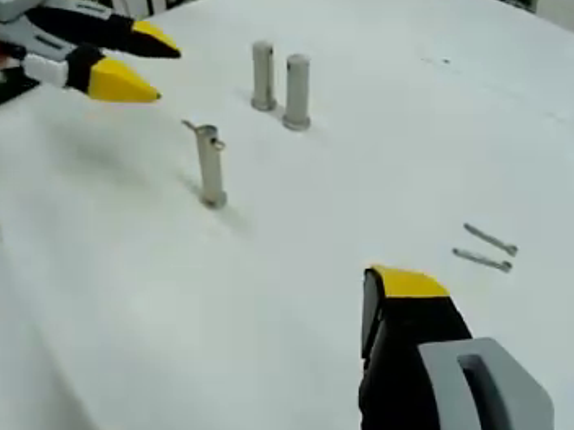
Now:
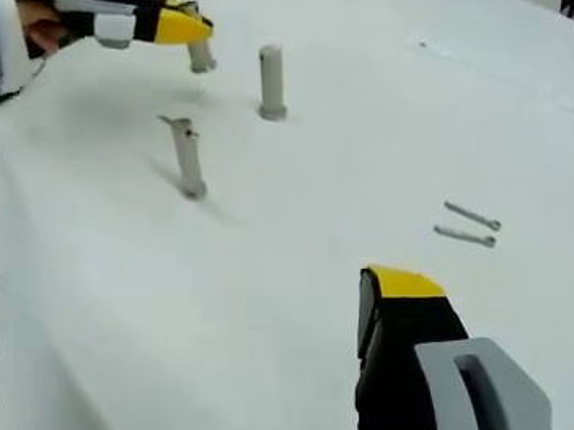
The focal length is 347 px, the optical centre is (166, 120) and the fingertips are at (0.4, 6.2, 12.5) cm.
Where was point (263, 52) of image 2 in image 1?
[290, 61]
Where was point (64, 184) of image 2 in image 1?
[81, 184]
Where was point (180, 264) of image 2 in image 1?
[195, 274]
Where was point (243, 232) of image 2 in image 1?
[261, 244]
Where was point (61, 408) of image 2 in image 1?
[57, 411]
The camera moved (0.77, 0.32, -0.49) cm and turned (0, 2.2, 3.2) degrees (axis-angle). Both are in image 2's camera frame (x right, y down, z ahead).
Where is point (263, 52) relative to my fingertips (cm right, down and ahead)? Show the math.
Match in image 1: (290, 61)
Lens distortion: small
Without the rotation = (290, 61) rotated by (0, -2.2, -3.2) degrees = (272, 55)
Shift in x = 272 − 263 = 9 px, too small to triangulate
Depth by eye ≈ 27.5 cm
Right of the camera ≈ 8.0 cm
Down from the camera ≈ -5.6 cm
From the fingertips = (right, down, depth) − fingertips = (8.0, -5.6, 27.5) − (0.4, 6.2, 12.5) = (7.6, -11.8, 15.0) cm
Between the fingers? no
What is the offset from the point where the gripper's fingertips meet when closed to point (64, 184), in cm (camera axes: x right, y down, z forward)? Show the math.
Match in image 1: (81, 184)
Lens distortion: small
Without the rotation = (81, 184) rotated by (0, -2.2, -3.2) degrees = (71, 190)
Shift in x = 71 − 64 = 7 px, too small to triangulate
Depth by eye ≈ 28.4 cm
Right of the camera ≈ -8.7 cm
Down from the camera ≈ 5.5 cm
From the fingertips = (right, down, depth) − fingertips = (-8.7, 5.5, 28.4) − (0.4, 6.2, 12.5) = (-9.1, -0.7, 15.9) cm
Between the fingers? no
